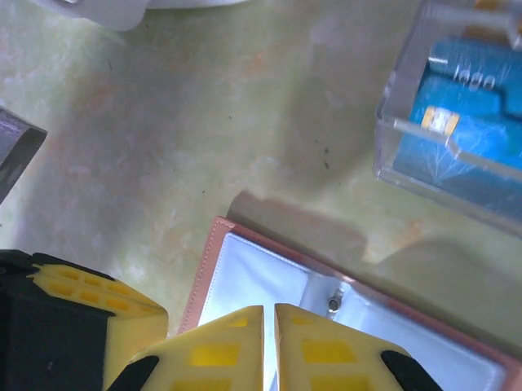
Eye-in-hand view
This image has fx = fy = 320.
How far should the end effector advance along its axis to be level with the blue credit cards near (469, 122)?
36 millimetres ahead.
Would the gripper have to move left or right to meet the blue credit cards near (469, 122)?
The answer is right.
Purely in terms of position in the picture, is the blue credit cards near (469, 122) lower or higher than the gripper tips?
In the picture, the blue credit cards near (469, 122) appears higher than the gripper tips.
